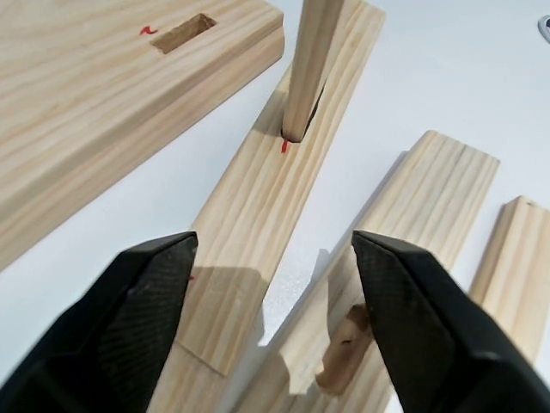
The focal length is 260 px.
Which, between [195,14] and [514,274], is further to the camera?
[195,14]

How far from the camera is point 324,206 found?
0.424 feet

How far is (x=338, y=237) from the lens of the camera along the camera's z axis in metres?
0.13

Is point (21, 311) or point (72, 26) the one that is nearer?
point (21, 311)

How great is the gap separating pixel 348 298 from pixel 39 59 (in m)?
0.18

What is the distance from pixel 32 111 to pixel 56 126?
1.4 centimetres

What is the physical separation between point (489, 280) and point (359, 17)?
0.609 feet

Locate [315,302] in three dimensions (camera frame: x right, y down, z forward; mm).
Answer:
(16, 32, 104)

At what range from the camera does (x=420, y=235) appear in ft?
0.39

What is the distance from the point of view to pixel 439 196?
12.7 centimetres

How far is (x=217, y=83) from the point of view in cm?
14.8

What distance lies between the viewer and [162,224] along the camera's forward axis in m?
0.12

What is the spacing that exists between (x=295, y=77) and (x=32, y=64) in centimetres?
12.9

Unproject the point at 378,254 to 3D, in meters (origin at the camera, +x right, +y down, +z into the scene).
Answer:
(0.032, 0.010, 0.080)

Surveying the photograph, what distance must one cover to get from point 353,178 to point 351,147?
0.066 feet

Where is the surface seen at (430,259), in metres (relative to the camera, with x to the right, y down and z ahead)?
(0.040, 0.010, 0.068)

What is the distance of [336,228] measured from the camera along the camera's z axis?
126 millimetres

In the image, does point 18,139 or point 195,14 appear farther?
point 195,14

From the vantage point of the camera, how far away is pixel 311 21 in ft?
0.28

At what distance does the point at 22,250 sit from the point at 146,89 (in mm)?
91

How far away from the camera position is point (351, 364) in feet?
0.31
